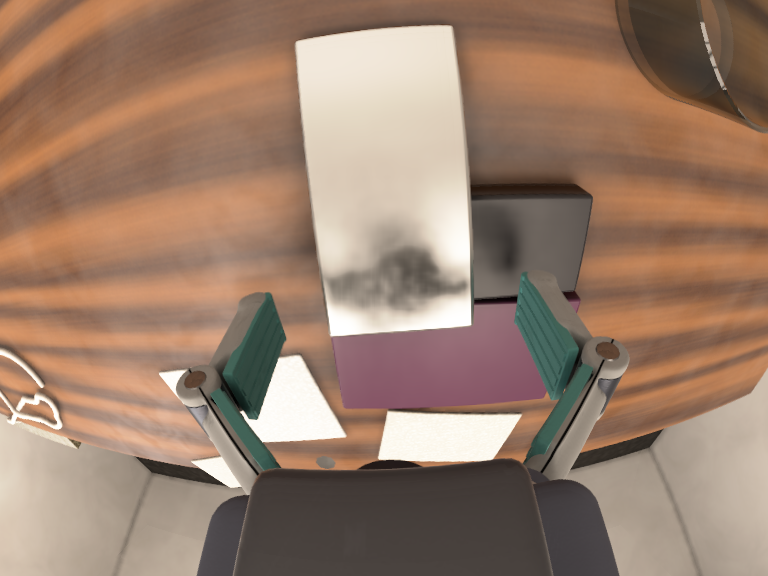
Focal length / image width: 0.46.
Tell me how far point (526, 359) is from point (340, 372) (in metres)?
0.10

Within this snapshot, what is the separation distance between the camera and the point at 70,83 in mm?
106

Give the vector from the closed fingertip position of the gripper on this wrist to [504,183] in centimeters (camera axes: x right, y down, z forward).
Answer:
(4.8, -5.3, 0.8)

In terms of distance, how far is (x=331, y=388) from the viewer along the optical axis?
0.22 m

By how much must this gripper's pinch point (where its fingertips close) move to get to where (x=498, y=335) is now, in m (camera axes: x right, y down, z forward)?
(0.054, 0.017, 0.037)

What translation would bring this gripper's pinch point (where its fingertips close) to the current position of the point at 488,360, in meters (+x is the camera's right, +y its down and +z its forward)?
(0.052, 0.032, 0.047)

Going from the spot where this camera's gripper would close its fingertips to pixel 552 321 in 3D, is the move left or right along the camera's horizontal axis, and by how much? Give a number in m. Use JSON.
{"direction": "right", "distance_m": 0.048}

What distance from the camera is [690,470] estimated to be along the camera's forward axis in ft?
4.31

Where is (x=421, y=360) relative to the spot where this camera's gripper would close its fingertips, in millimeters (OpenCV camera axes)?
(15, 31, 46)

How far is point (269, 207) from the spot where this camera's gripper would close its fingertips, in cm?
7.4

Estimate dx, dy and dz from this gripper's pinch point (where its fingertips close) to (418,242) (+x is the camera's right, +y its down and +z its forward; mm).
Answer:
(7, -24, -8)

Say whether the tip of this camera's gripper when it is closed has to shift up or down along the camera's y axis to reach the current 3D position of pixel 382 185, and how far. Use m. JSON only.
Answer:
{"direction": "up", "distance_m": 0.044}

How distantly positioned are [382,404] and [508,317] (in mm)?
92

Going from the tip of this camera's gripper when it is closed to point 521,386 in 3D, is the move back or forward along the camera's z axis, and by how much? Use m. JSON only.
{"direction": "forward", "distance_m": 0.060}

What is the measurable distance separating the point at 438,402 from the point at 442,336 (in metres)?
0.05

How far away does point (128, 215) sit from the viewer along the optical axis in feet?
0.49

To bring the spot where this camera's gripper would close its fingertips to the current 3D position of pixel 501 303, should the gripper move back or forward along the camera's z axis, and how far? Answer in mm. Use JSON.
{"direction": "forward", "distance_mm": 26}

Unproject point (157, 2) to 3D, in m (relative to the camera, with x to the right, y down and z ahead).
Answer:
(-0.099, -0.125, 0.093)

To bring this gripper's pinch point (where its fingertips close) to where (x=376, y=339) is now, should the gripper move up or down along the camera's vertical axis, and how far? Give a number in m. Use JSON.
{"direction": "down", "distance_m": 0.018}

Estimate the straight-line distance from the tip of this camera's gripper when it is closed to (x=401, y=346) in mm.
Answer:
46
